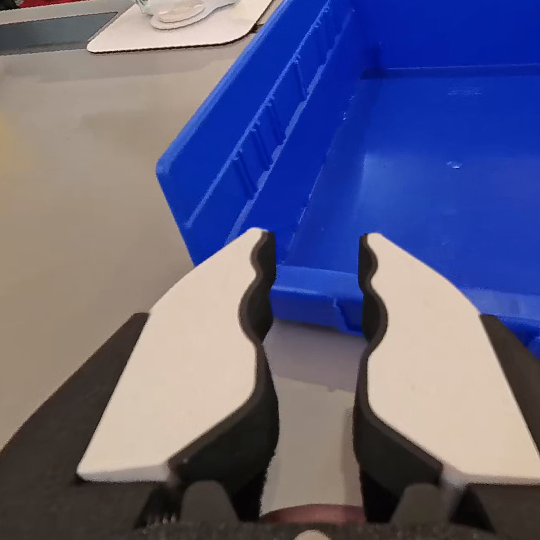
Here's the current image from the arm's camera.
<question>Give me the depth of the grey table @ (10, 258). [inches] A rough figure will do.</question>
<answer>13 inches.</answer>
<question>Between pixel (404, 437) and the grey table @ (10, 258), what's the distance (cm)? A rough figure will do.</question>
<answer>34 centimetres.</answer>
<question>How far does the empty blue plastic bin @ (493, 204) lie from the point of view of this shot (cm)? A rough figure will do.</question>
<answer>24 centimetres.</answer>
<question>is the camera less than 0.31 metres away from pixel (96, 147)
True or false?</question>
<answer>False.</answer>
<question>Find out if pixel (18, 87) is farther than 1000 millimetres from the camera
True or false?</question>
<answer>False.</answer>
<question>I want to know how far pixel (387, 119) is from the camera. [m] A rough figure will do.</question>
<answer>0.32 metres.</answer>
